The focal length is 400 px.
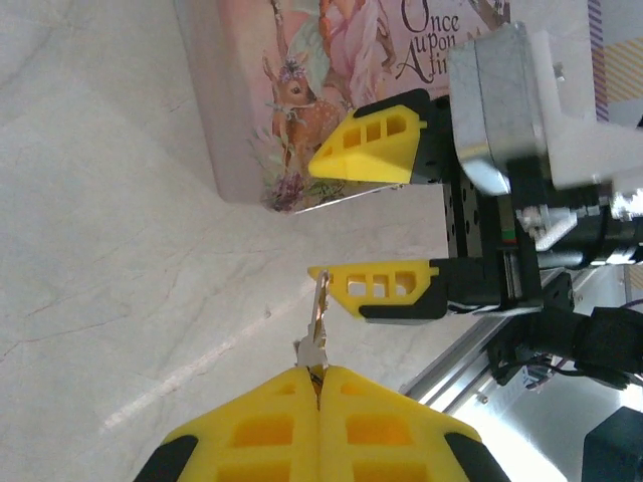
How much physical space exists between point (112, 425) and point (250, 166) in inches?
7.93

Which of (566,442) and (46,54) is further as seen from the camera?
(566,442)

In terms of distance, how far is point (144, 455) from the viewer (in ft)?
0.921

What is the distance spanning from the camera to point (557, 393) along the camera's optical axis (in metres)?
0.619

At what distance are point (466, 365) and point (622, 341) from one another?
17.0cm

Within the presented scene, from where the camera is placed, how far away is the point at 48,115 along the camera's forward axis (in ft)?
0.748

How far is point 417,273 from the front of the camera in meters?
0.163

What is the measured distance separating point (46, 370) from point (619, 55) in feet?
2.651

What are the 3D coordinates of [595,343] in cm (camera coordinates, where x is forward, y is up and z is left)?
(45.6, -11.9, -32.7)

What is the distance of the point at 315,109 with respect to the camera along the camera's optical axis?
22.6cm

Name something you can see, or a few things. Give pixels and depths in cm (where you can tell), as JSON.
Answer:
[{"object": "key", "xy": [319, 319]}, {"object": "pink tin", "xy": [272, 90], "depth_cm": 20.9}]

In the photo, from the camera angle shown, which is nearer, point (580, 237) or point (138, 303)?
point (580, 237)

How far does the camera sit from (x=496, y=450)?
1.771 ft

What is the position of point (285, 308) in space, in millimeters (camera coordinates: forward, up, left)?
(331, -56, 25)

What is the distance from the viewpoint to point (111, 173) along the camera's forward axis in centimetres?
24.9

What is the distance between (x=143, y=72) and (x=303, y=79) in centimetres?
11.1

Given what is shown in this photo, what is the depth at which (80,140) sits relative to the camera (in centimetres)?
23.8

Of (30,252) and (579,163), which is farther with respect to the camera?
(30,252)
